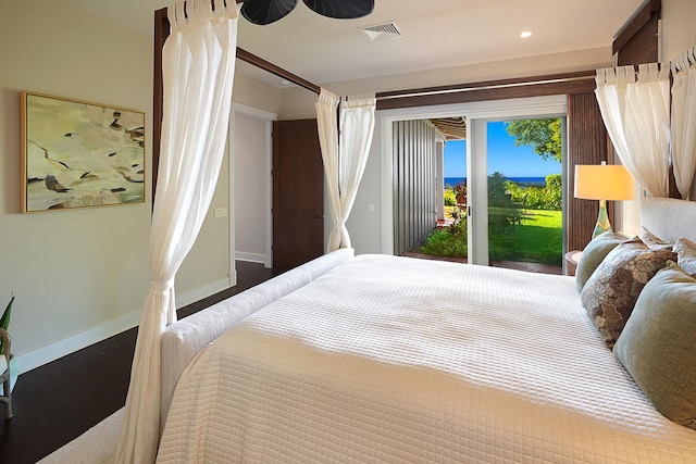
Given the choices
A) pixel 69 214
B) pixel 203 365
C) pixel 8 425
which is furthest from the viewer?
pixel 69 214

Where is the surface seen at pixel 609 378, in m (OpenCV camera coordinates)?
(0.84, 0.47, 1.15)

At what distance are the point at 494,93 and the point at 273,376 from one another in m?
3.97

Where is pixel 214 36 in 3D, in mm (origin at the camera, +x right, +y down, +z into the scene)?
(-626, -920, 1682)

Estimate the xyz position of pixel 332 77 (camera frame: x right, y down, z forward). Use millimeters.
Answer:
(-207, -2031, 4707)

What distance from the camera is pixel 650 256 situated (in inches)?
58.9

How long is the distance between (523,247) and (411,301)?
3.17 metres

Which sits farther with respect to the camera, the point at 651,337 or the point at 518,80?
the point at 518,80

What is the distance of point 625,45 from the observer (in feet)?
10.8

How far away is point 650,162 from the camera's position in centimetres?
242

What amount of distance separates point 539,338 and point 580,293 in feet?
2.62

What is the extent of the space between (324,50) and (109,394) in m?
3.60

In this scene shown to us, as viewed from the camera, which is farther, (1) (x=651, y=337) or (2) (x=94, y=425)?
(2) (x=94, y=425)

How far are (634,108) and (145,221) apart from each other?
4.18m

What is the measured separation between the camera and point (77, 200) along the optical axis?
2.93 meters

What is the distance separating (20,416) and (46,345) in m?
0.82

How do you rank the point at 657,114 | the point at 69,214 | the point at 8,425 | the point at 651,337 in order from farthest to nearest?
the point at 69,214, the point at 657,114, the point at 8,425, the point at 651,337

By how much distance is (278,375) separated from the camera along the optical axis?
1.26 metres

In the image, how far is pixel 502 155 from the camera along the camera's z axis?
14.3 ft

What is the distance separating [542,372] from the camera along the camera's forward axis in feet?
3.85

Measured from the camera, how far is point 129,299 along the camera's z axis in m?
3.45

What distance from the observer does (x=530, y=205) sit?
14.2 ft

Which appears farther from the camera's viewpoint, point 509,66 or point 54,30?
point 509,66
